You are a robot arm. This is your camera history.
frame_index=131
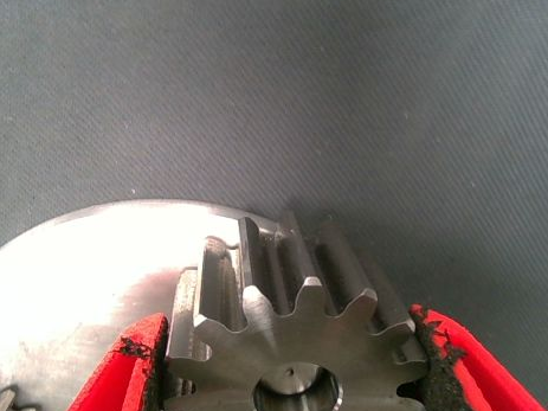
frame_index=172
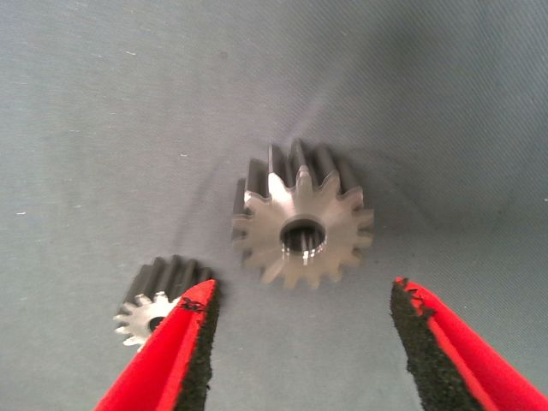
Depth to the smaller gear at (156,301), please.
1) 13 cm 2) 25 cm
1
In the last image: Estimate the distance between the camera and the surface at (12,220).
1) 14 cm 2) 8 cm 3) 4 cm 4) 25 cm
1
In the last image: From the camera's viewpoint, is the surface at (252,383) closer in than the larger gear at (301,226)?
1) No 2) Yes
1
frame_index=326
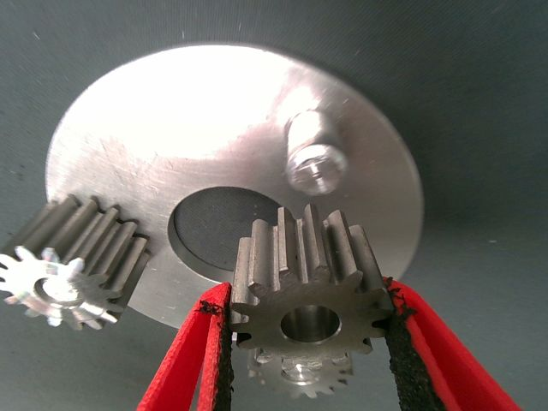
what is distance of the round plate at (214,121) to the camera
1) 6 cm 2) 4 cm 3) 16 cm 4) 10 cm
4
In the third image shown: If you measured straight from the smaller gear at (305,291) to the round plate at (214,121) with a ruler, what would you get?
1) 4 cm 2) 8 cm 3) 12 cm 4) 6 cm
4
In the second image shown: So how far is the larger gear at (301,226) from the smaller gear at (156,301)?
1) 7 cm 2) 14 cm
1
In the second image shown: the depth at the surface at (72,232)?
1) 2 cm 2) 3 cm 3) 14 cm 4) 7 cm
3
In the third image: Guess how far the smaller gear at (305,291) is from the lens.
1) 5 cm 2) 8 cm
2
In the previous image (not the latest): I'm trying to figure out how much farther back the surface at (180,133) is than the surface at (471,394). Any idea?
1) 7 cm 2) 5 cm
1
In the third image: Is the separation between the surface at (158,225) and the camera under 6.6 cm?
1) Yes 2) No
2
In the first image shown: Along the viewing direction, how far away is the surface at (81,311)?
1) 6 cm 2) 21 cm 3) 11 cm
3
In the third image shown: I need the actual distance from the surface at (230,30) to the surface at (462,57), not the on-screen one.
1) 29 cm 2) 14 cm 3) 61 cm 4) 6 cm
4
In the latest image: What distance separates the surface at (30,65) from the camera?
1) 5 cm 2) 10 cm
2
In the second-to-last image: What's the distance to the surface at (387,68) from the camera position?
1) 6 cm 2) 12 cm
2
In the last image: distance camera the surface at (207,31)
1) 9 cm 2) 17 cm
1
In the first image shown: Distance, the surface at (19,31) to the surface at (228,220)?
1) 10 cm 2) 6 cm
2
